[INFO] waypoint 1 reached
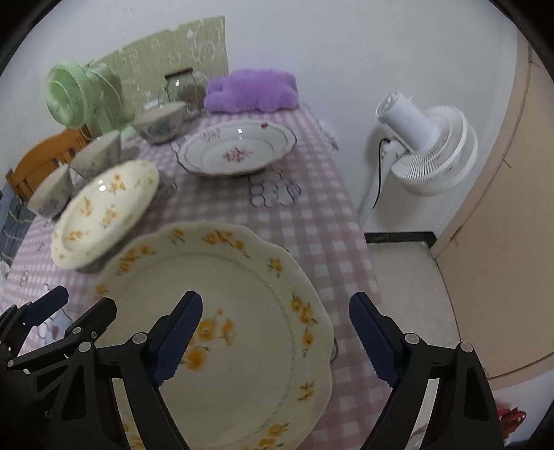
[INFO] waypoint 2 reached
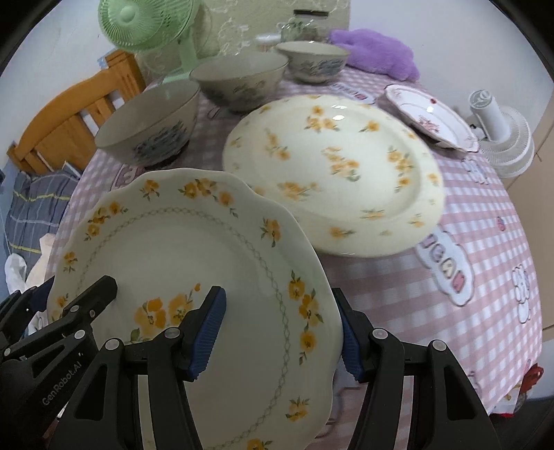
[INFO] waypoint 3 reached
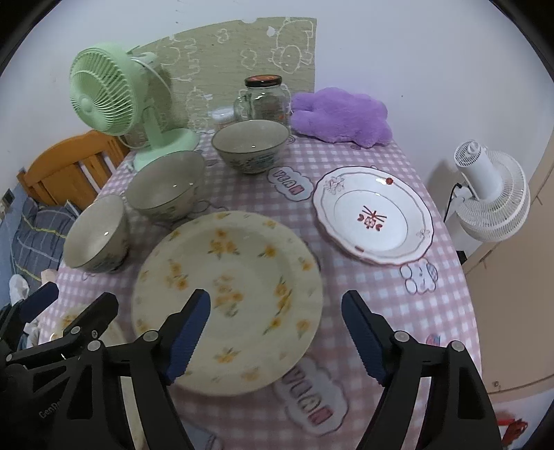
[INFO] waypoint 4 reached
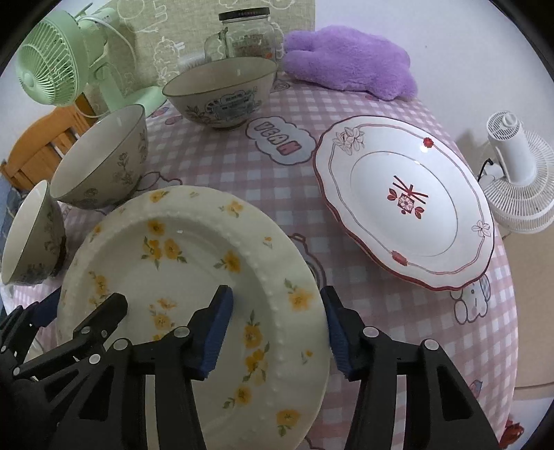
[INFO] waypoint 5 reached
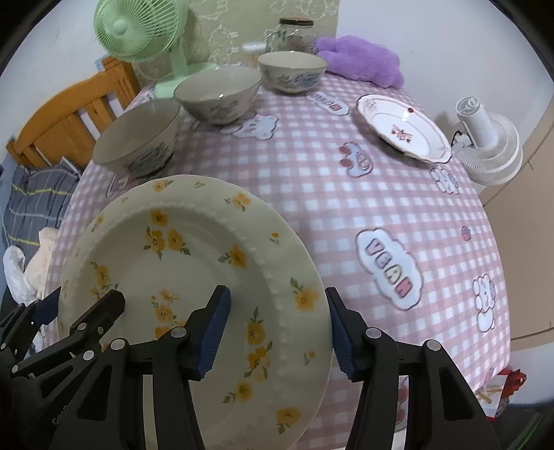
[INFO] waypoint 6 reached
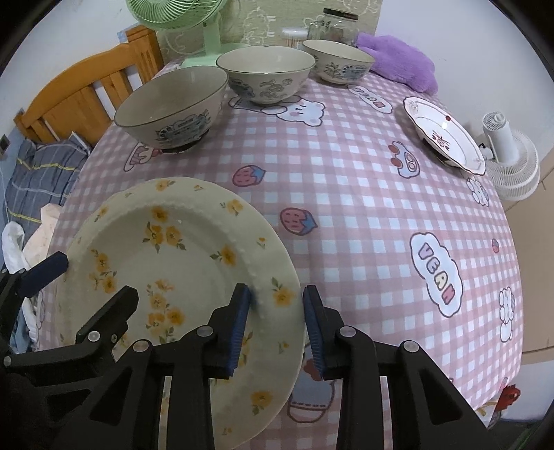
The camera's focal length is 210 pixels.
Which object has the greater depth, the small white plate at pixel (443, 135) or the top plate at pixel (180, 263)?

small white plate

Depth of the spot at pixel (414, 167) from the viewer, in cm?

22.2

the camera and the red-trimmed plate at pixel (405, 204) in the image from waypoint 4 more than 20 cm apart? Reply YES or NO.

NO

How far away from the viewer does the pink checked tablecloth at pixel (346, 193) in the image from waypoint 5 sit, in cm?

23.2

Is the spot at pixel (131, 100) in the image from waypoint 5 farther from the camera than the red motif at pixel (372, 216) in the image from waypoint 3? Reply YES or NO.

YES

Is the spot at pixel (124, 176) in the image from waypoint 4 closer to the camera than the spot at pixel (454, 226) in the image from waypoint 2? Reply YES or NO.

YES

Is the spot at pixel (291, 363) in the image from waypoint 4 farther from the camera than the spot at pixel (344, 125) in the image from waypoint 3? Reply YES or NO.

NO

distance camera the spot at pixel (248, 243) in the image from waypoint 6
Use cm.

12.8

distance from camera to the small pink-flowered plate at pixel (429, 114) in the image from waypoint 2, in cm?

25.6

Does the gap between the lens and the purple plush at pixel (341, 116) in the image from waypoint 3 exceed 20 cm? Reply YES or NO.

YES

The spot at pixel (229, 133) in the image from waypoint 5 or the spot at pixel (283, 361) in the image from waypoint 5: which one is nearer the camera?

spot at pixel (283, 361) in the image from waypoint 5

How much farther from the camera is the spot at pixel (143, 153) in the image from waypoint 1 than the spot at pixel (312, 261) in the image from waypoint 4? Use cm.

21.4

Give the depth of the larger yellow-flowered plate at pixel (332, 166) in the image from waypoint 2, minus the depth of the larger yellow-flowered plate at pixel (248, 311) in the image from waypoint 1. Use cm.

3.2

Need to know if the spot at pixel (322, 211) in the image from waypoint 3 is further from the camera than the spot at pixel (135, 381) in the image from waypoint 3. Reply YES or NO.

YES

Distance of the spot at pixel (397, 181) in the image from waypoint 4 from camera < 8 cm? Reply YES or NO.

NO

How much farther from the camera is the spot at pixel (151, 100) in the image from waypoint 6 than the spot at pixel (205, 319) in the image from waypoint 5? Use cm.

9.8

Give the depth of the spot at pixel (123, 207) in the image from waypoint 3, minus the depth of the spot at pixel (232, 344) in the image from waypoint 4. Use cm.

11.5

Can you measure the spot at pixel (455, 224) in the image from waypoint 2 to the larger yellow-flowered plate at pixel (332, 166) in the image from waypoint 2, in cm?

14.9

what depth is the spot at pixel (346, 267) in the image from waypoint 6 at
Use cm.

16.9

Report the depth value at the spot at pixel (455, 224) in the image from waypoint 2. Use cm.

16.7

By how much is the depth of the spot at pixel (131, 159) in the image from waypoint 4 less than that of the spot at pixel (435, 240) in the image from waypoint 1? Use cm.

86.4

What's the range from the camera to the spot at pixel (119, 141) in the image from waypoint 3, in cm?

47.0

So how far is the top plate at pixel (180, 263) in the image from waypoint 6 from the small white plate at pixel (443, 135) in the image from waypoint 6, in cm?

43.7

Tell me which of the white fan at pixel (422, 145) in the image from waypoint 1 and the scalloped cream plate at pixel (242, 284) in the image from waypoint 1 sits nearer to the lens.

scalloped cream plate

